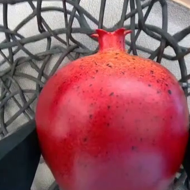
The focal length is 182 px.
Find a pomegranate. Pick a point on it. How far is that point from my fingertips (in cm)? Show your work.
Where the fingertips would meet: at (106, 128), depth ≈ 10.9 cm
Pomegranate: at (113, 128), depth ≈ 6.8 cm
Forward = object depth - fingertip depth = 6.8 - 10.9 = -4.1 cm
Right of the fingertips ≈ -0.2 cm
Down from the fingertips ≈ -0.7 cm
Straight-line distance = sqrt(forward^2 + right^2 + down^2) = sqrt((-4.1)^2 + (-0.2)^2 + (-0.7)^2) = 4.2 cm
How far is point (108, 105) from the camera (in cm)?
6.8
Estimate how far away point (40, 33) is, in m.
0.166
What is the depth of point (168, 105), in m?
0.071
